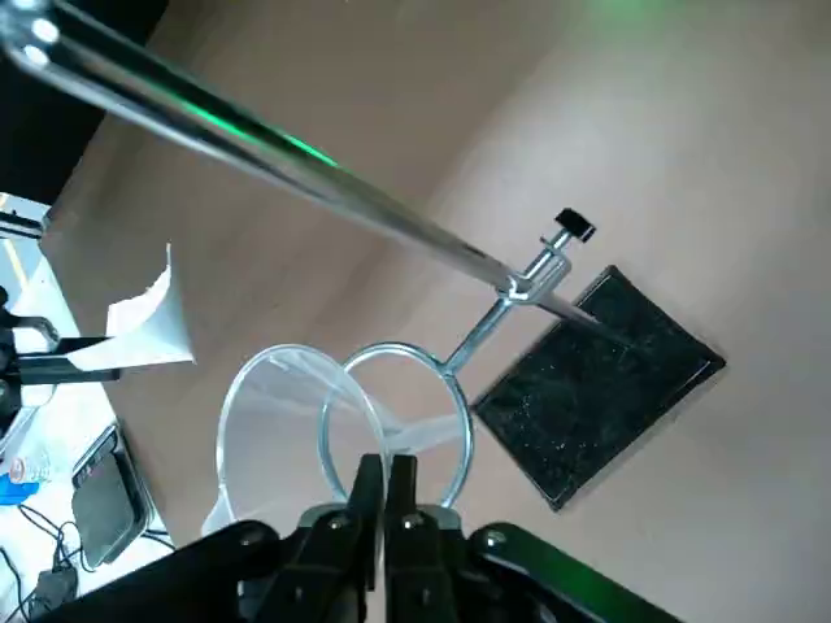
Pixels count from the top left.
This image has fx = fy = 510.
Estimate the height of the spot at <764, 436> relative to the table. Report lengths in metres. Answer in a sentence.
Its height is 0.000 m.
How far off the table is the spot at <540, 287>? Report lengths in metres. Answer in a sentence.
Its height is 0.324 m.
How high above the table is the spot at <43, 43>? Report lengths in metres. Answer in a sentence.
Its height is 0.490 m.
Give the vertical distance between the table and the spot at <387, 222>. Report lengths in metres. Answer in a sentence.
Its height is 0.419 m.
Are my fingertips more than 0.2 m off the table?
Yep
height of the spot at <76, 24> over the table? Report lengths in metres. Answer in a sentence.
It's 0.487 m up.
